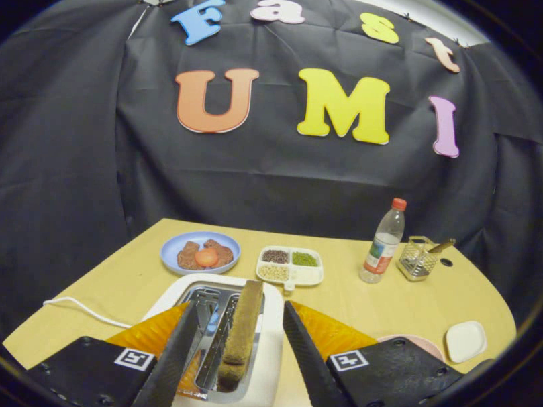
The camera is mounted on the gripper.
What depth would a depth sensor at the camera report for the spot at (335,116)? Reply in plain English. The depth of the spot at (335,116) is 692 mm.
Does the spot at (423,216) appear deeper in the image than the white toaster seen at (266,357)? Yes or no? Yes
From where this photo was taken, how far away is the spot at (331,310)? Reply in plain English. Relative to the camera, the spot at (331,310) sits at a depth of 366 mm.
Relative to the camera, is the spot at (129,257) farther off than the spot at (259,357)? Yes or no? Yes
Let me know the depth of the spot at (343,233). Reply in plain English. From the viewpoint of this photo, the spot at (343,233) is 795 mm away.
what depth is the spot at (358,224) at
Reply in plain English. From where the picture was taken, the spot at (358,224) is about 785 mm away.
